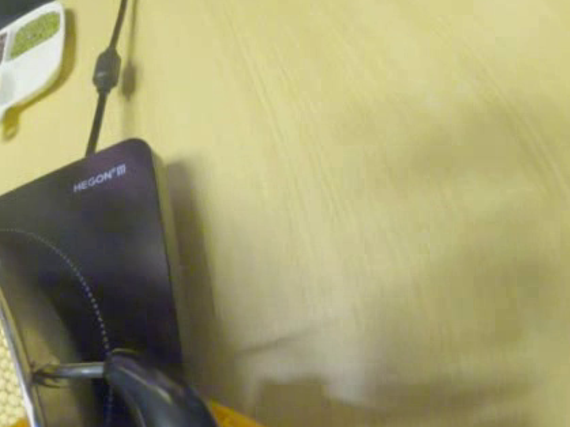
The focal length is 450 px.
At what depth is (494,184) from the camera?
22.1 cm

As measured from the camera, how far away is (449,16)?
272mm

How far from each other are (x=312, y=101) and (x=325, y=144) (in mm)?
37

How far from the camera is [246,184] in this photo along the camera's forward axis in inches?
9.99

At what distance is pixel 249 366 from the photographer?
0.686 ft

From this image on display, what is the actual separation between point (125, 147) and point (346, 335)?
157mm

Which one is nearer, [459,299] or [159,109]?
[459,299]

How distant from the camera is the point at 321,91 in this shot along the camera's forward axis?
0.883ft

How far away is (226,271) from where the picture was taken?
23.4 cm

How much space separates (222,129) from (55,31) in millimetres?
236

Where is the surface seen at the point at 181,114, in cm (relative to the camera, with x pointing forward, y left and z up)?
(28.8, 6.8, 7.8)

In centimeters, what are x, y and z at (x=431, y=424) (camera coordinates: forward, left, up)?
(17.9, -8.0, -10.8)

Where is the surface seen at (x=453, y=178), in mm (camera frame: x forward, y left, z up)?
(227, -95, 21)

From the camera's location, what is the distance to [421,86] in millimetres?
255

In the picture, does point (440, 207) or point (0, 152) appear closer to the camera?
point (440, 207)

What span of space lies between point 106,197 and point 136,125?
0.356 ft

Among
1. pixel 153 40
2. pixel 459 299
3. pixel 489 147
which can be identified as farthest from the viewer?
pixel 153 40

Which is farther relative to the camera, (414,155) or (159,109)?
(159,109)

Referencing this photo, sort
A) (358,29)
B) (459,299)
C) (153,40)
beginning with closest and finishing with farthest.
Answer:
(459,299) < (358,29) < (153,40)

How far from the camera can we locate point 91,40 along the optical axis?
0.350 metres

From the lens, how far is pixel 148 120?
29.3cm

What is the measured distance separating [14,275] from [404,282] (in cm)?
17.4
